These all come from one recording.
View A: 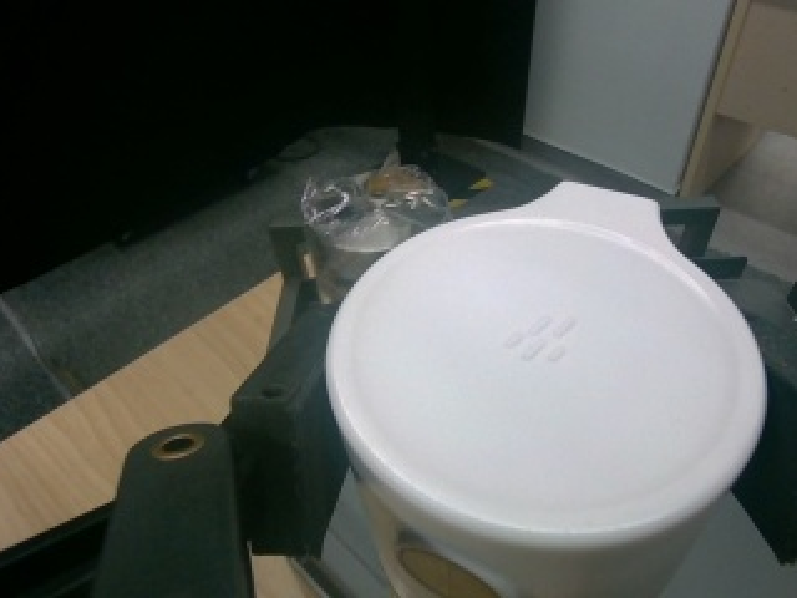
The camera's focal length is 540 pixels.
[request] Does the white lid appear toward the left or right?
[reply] Right.
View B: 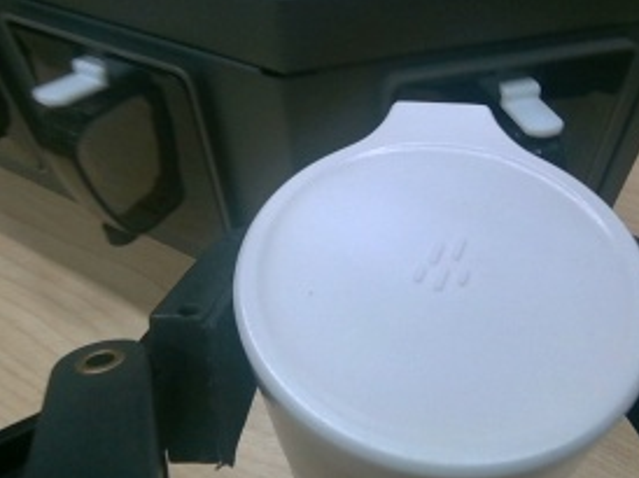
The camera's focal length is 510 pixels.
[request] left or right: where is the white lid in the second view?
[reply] Right.
